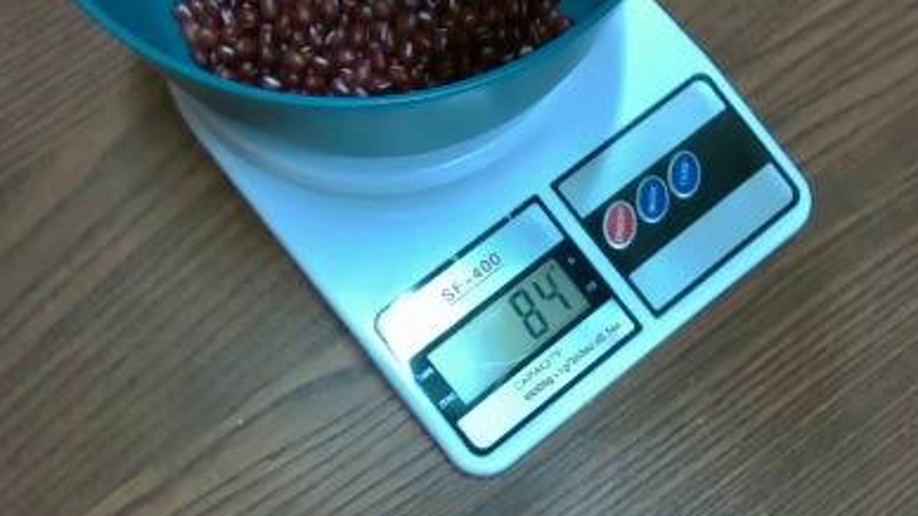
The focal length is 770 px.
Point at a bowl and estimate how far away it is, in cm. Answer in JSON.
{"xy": [419, 124], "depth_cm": 18.7}
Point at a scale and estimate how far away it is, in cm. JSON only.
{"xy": [514, 254], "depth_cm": 24.7}
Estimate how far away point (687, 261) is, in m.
0.253
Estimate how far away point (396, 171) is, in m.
0.231
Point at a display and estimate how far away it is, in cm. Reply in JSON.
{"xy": [535, 308], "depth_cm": 24.6}
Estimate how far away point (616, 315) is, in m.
0.249
